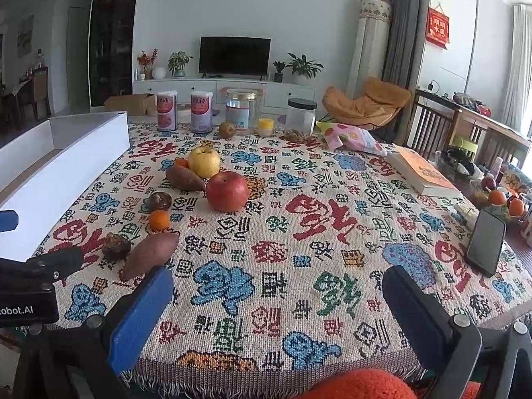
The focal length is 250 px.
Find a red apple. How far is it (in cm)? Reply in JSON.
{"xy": [226, 190], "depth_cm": 36.0}
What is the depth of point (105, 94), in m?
2.67
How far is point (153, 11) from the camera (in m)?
2.24
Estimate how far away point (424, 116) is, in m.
2.01
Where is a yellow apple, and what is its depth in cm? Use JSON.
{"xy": [204, 160], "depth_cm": 44.9}
